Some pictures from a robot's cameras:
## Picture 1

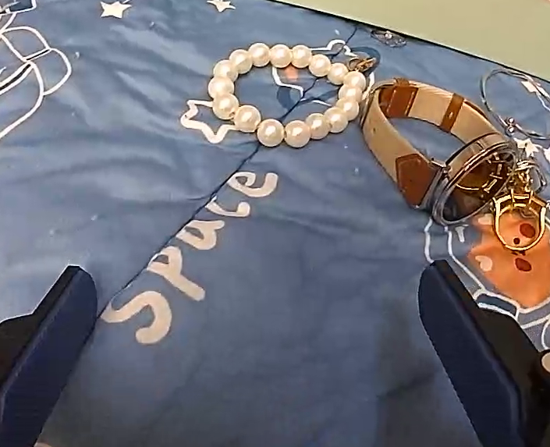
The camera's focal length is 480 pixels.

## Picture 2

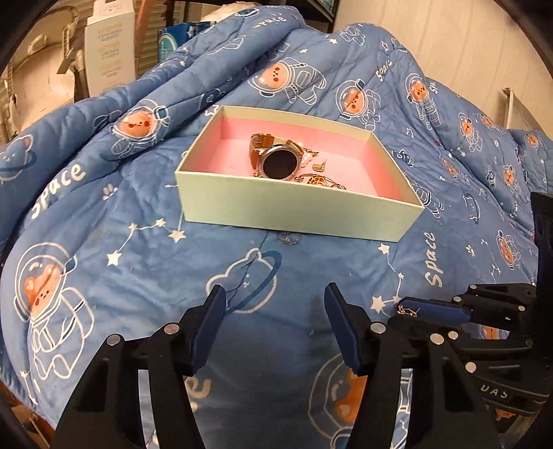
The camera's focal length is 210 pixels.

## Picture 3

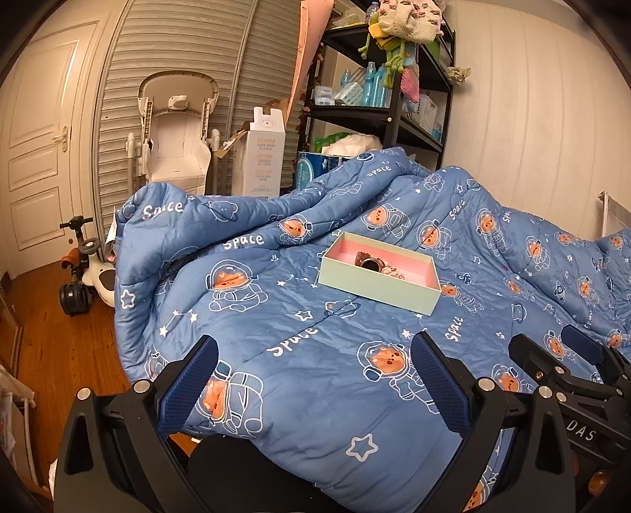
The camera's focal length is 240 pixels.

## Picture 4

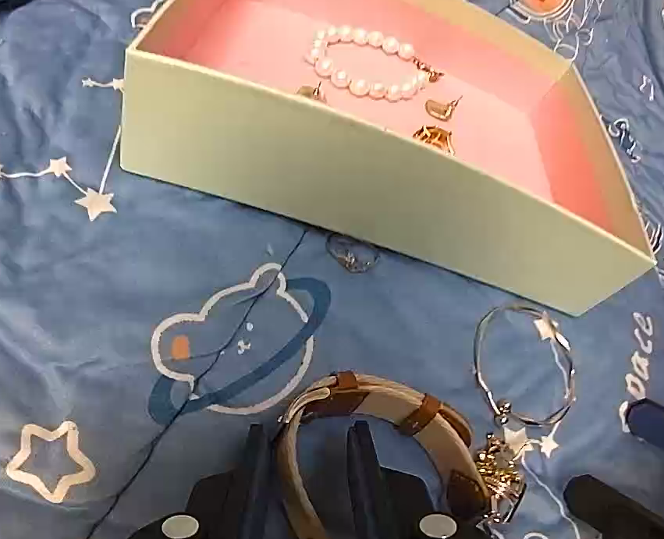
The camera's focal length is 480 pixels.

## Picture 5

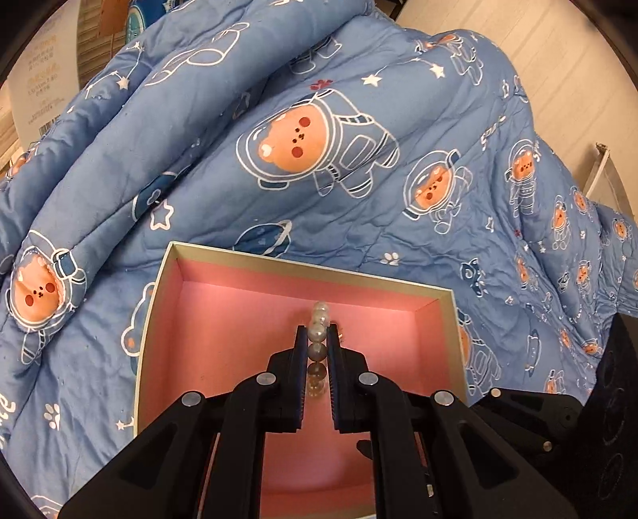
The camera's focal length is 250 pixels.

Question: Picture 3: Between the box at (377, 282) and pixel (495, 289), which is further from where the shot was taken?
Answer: Pixel (495, 289)

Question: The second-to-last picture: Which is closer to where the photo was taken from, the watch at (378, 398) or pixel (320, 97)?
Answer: The watch at (378, 398)

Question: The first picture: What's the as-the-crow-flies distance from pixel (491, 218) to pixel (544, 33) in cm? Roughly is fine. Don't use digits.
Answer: Thirteen centimetres

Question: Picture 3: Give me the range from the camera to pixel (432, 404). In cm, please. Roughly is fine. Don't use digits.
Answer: Twenty centimetres

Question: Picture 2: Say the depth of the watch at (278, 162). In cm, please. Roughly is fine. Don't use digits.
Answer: Nineteen centimetres

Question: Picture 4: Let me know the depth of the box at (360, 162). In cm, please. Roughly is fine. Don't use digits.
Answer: Fourteen centimetres

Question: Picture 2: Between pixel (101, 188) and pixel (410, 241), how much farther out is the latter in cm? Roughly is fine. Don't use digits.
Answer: Four centimetres

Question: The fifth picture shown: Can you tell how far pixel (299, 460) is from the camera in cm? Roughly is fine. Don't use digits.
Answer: Twelve centimetres

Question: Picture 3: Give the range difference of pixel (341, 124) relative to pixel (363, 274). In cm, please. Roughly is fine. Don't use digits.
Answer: Seventy-two centimetres

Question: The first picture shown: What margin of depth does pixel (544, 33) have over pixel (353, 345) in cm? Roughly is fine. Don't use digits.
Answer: Nine centimetres

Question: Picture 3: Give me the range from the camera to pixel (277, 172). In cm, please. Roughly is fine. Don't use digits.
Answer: Seventy centimetres

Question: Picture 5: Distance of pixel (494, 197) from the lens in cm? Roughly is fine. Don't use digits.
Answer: Twenty-eight centimetres

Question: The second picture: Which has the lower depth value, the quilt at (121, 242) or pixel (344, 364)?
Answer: Pixel (344, 364)

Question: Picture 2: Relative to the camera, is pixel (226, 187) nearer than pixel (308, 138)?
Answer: Yes

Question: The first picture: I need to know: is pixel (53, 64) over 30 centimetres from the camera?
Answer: No

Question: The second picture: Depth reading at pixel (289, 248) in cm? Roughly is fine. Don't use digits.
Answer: Sixteen centimetres

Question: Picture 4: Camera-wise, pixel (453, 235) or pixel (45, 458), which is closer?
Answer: Pixel (45, 458)

